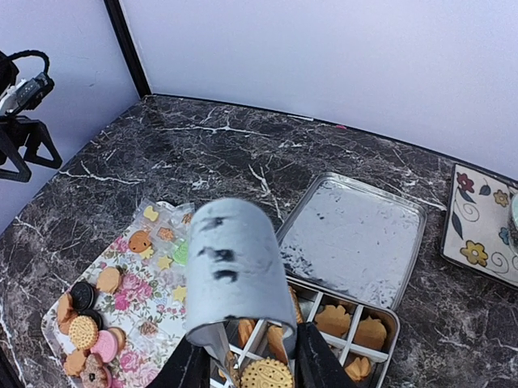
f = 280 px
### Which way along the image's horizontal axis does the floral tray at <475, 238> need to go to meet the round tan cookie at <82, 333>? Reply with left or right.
Left.

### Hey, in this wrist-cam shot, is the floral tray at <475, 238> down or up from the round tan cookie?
Up.

